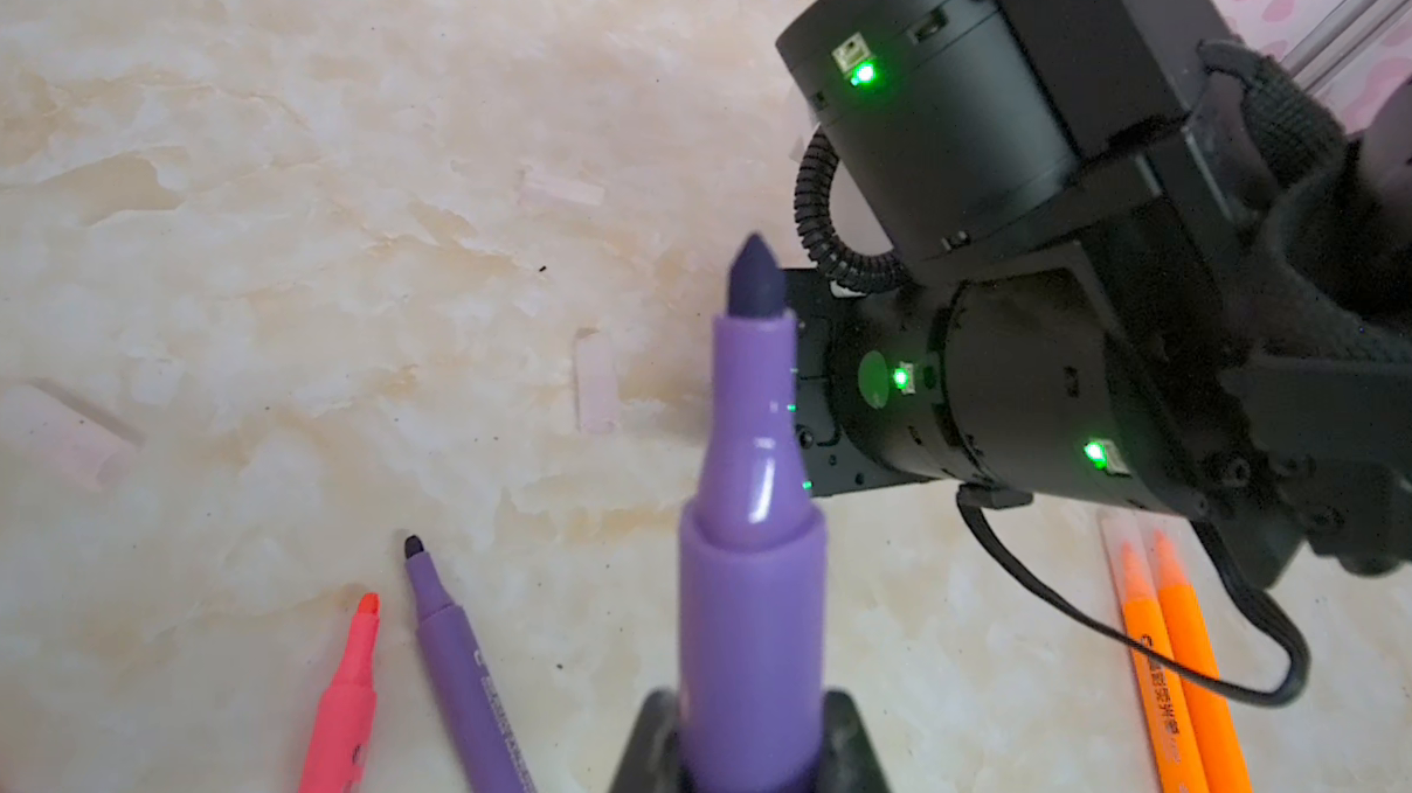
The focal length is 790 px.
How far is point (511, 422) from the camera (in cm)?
29.6
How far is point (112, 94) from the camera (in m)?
0.312
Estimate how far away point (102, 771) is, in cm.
20.5
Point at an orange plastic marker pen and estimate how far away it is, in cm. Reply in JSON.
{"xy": [1182, 609], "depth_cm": 34.5}
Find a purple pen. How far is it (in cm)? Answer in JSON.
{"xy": [753, 527], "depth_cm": 7.1}
